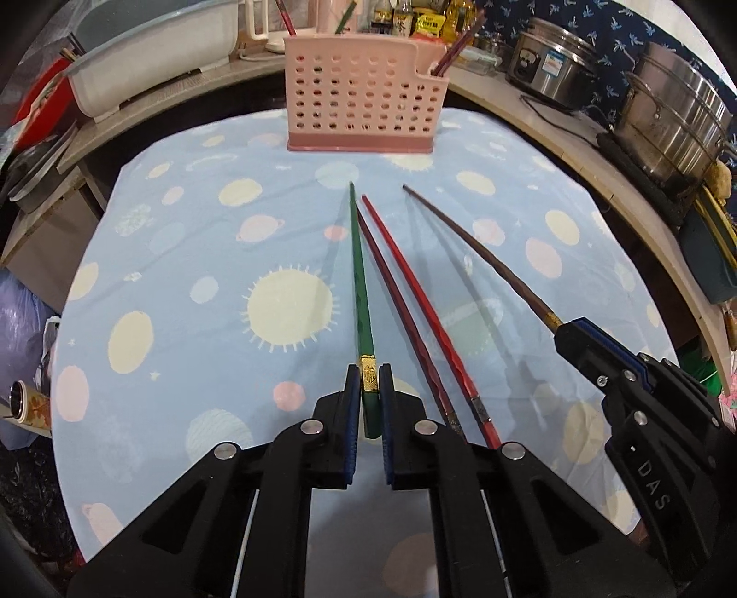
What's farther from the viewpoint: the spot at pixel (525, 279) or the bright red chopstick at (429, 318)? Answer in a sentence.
I think the spot at pixel (525, 279).

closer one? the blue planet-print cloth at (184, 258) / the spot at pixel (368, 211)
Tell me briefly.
Going with the blue planet-print cloth at (184, 258).

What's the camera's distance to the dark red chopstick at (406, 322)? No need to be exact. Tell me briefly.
195 mm or so.

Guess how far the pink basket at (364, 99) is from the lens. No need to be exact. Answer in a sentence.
That's 255 mm.

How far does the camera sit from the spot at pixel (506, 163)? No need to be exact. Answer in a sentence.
It's about 340 mm away.

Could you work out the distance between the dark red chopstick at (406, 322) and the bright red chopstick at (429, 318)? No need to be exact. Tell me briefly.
Best guess: 17 mm.

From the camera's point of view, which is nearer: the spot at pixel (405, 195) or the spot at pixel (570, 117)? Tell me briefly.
Looks like the spot at pixel (405, 195).

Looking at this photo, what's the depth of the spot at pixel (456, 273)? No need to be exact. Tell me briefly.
Estimated at 223 mm.

